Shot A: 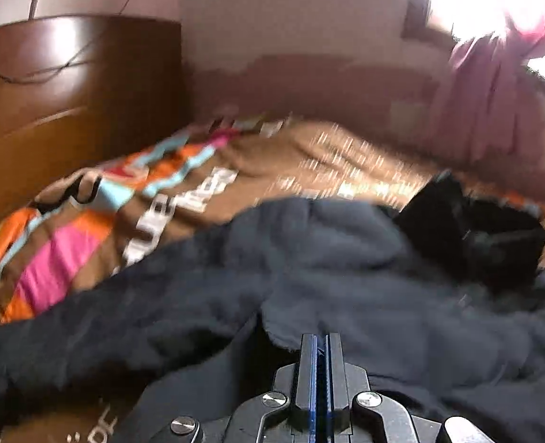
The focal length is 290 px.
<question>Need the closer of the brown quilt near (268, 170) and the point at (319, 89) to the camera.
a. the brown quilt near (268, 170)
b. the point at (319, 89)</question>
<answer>a</answer>
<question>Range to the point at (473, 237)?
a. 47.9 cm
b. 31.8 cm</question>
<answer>b</answer>
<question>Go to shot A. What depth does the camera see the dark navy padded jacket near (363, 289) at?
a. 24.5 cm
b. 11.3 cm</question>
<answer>a</answer>
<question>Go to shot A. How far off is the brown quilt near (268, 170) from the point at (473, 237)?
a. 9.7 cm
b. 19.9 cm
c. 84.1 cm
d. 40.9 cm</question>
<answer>d</answer>
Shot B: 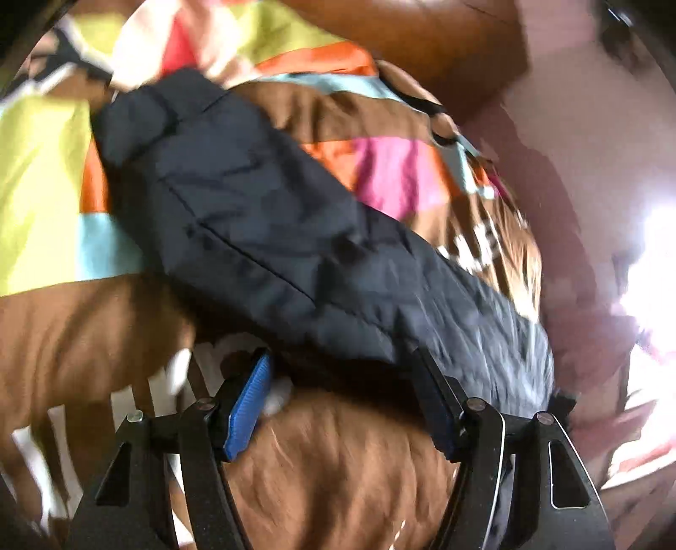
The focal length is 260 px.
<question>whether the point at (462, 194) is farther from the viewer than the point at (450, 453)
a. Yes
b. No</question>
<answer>a</answer>
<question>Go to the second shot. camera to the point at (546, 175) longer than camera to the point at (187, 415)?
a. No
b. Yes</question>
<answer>b</answer>
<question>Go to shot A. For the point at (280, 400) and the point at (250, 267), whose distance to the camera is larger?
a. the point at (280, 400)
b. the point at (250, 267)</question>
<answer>b</answer>
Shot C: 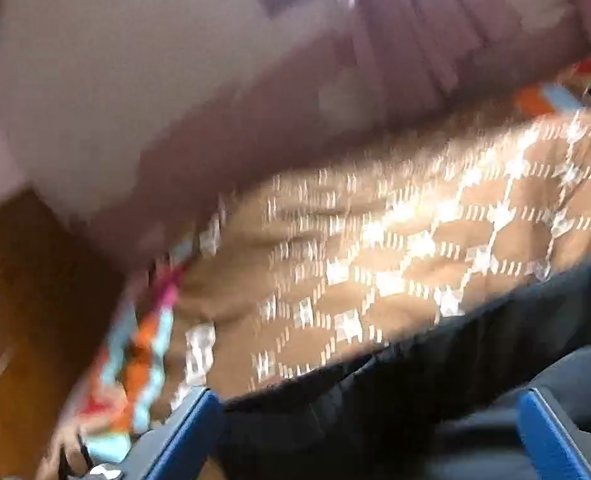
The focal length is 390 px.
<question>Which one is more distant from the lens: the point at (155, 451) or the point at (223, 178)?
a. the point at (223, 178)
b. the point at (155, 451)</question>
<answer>a</answer>
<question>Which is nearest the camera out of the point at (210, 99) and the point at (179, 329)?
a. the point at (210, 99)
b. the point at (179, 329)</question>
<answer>b</answer>
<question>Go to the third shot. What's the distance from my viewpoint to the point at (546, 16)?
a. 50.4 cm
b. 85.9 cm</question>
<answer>b</answer>
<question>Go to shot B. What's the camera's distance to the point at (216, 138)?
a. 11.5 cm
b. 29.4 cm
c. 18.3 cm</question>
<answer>a</answer>
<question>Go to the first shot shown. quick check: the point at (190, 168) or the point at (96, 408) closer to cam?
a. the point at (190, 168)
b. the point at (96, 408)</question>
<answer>b</answer>
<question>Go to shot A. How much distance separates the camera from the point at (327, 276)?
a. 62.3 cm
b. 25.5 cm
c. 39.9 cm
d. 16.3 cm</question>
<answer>b</answer>
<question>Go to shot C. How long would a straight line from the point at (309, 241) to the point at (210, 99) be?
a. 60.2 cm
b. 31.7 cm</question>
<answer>a</answer>
